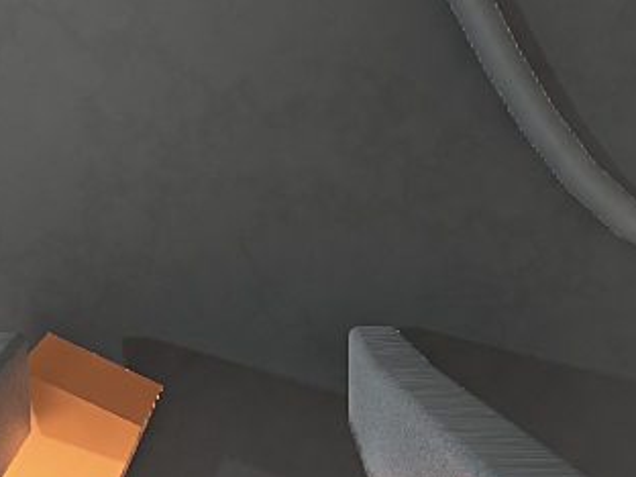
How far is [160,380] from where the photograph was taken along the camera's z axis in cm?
17.0

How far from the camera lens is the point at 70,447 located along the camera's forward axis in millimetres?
159

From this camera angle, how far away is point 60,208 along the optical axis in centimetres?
15.9

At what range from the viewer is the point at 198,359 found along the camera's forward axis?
0.167 metres

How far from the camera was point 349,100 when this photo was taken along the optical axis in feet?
0.478

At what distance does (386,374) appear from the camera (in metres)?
0.129

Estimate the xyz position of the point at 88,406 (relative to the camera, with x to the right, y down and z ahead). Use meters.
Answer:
(-0.045, 0.033, 0.156)

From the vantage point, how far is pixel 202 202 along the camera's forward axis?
0.155m

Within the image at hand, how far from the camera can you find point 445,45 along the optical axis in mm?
141

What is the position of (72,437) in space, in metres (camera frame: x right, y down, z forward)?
(-0.049, 0.039, 0.159)

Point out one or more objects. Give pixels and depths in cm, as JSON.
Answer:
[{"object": "block", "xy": [62, 461], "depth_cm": 16.1}]

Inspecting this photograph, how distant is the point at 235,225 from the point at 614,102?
0.072m
